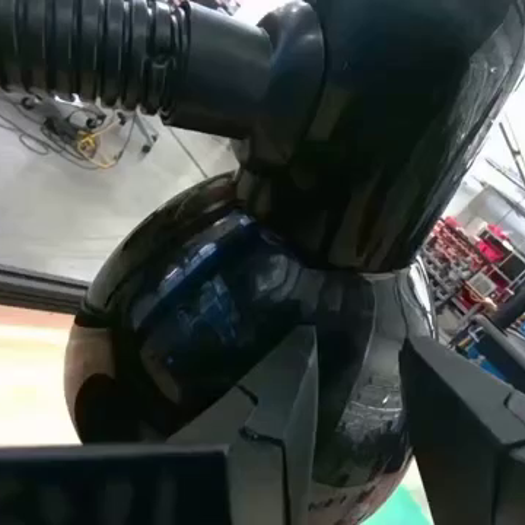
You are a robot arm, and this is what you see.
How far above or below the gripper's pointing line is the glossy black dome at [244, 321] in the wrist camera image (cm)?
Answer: Up: 0.7cm.
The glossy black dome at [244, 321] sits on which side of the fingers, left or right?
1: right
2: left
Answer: 2: left
